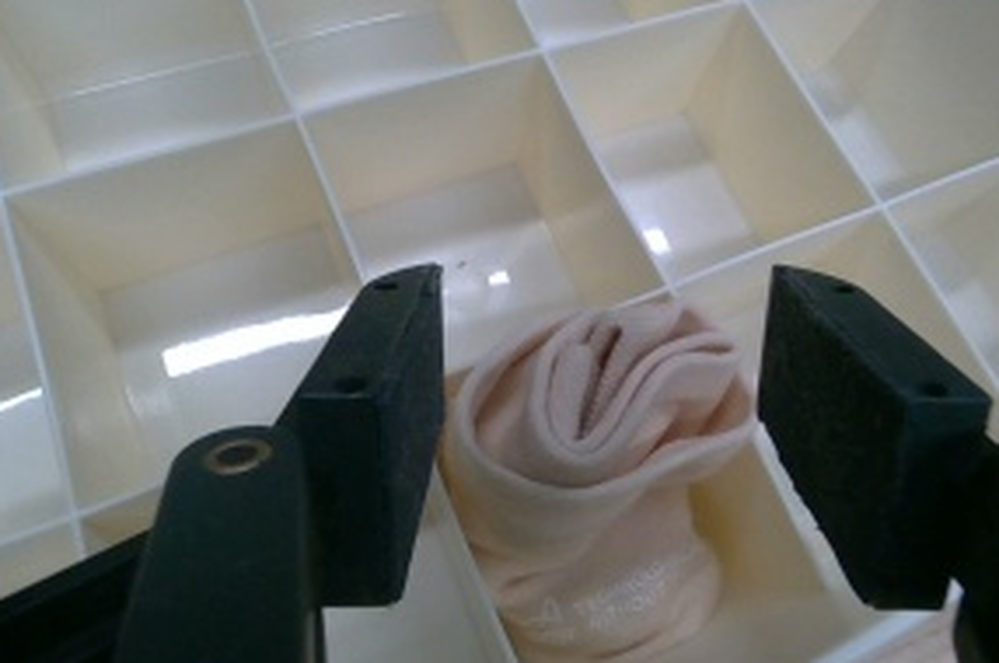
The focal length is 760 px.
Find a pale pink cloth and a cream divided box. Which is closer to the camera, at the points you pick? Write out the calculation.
Pale pink cloth: pixel (606, 406), depth ≈ 12.7 cm
Cream divided box: pixel (190, 92), depth ≈ 20.8 cm
Comparison: 12.7 < 20.8
Closer to the camera: pale pink cloth
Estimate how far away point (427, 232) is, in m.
0.203
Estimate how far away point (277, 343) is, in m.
0.186
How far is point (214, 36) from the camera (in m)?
0.208
